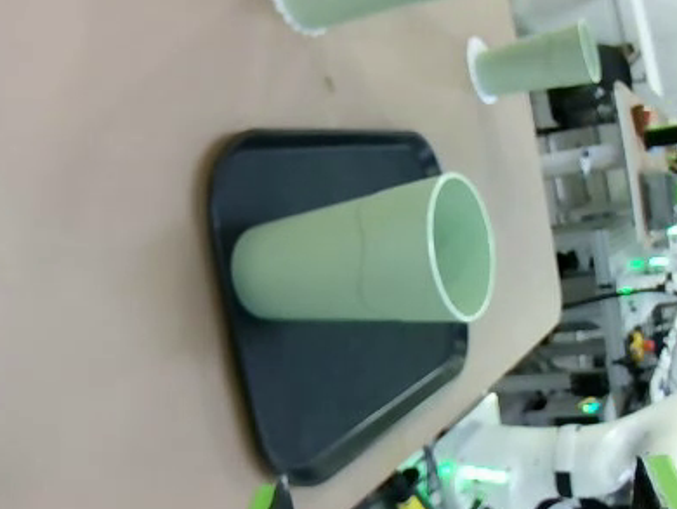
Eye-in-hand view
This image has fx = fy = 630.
Please tell me the depth of point x=492, y=353 as seen from the camera. -> 75.6 centimeters
How far from the camera would you say point x=226, y=391 is? -> 41.1 centimeters
Give the depth of point x=271, y=384 relative to the camera. -> 44.4 centimeters
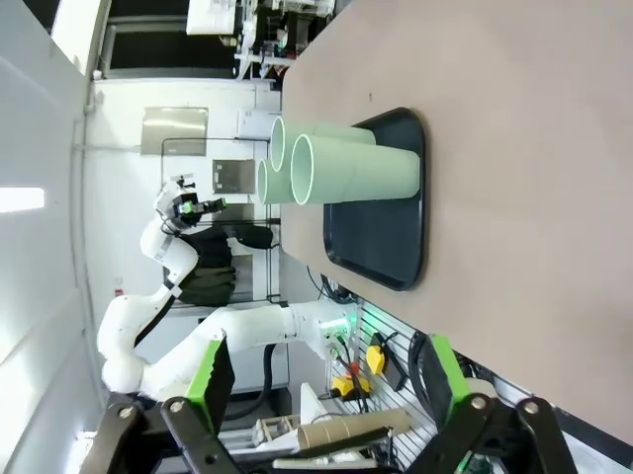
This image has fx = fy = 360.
Please tell me the depth of point x=523, y=208 as seen from the camera. -> 30.9 centimeters
How far from the camera would you say point x=27, y=141 is? -> 226.3 centimeters
Give the depth of point x=60, y=287 relative to the camera. -> 307.3 centimeters
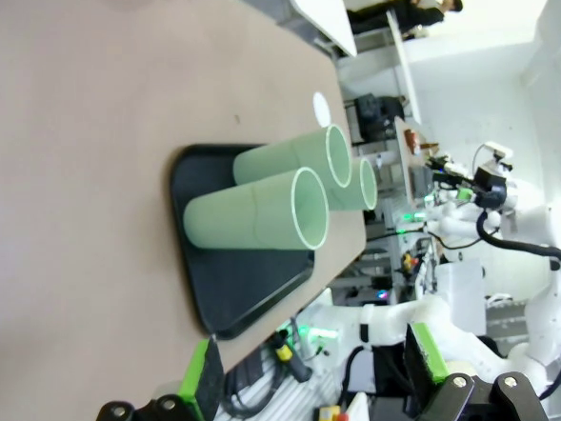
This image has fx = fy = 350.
Please tell me the depth of point x=1, y=271 as seen from the camera. -> 21.8 centimeters
How far from the camera would you say point x=366, y=165 is? -> 57.1 centimeters
Give the depth of point x=70, y=286 relative to the camera. -> 27.7 centimeters
